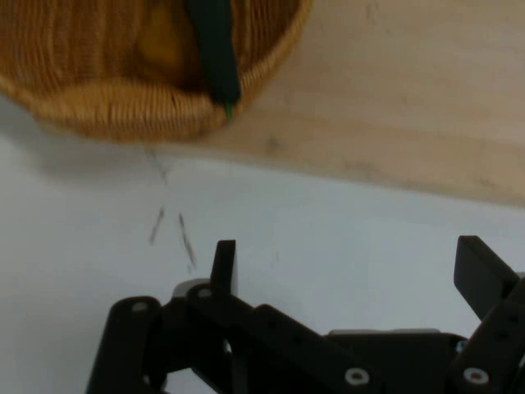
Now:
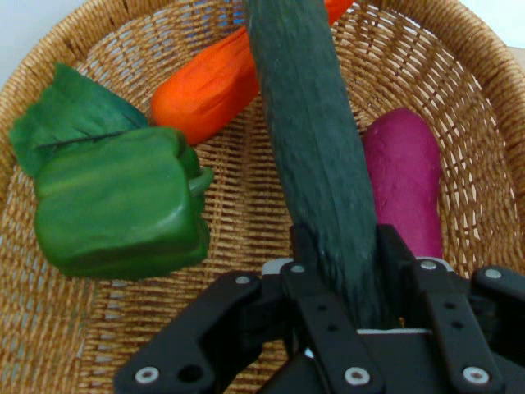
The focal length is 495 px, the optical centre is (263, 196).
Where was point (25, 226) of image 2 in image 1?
out of view
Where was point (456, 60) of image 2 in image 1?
out of view
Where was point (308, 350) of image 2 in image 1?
on the gripper
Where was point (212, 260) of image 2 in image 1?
out of view
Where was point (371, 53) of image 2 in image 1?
out of view
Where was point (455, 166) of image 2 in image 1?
out of view
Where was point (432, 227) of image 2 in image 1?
out of view
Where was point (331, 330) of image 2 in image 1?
on the gripper
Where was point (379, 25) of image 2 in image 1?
out of view
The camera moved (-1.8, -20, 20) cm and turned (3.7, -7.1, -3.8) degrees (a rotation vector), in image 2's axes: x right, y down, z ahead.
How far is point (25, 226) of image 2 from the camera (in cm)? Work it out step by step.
Same point in image 1: out of view, so can't triangulate
Depth by eye ≈ 26.0 cm
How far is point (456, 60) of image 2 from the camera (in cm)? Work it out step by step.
Same point in image 1: out of view, so can't triangulate
Depth by eye ≈ 27.2 cm
